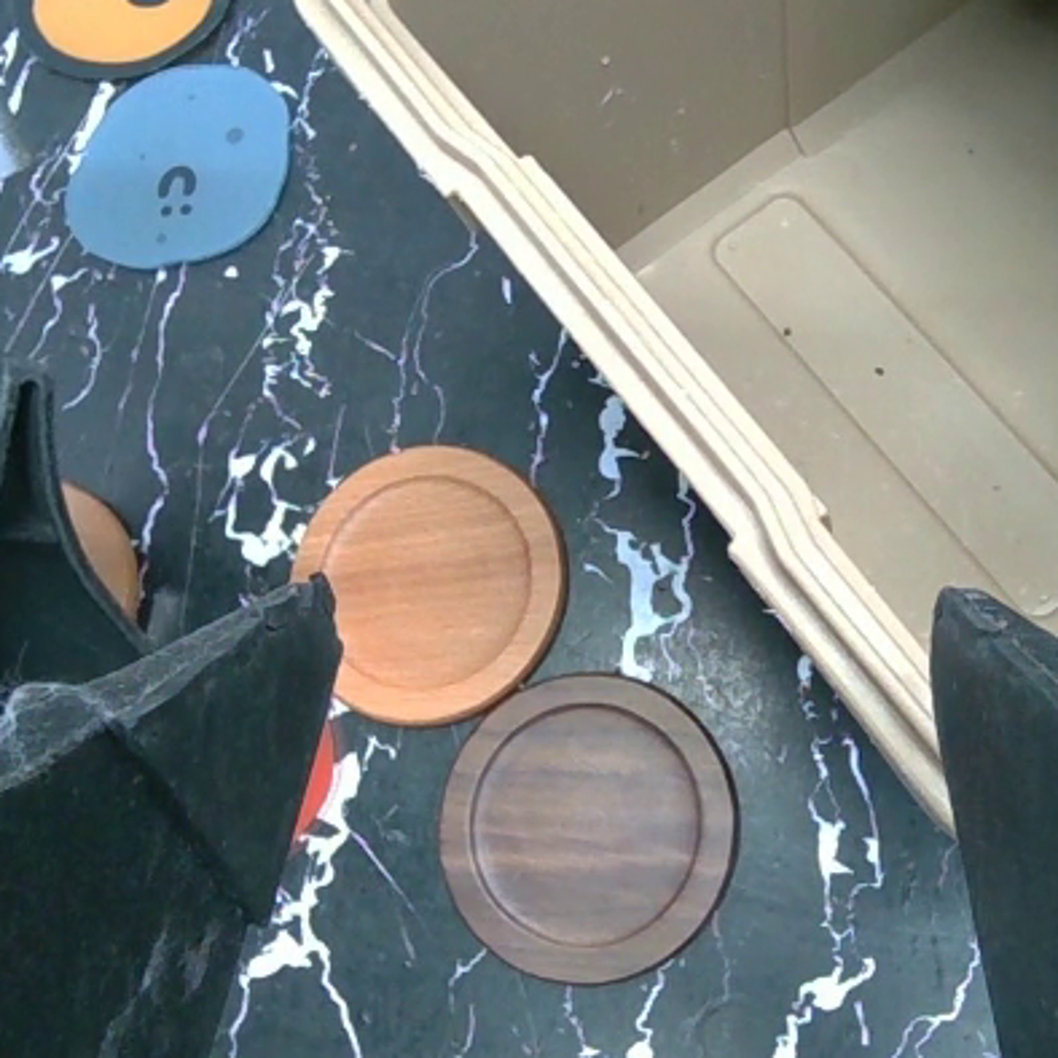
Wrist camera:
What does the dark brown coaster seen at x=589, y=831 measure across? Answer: Approx. 3.5 in.
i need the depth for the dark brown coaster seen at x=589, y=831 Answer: Approx. 13.5 in.
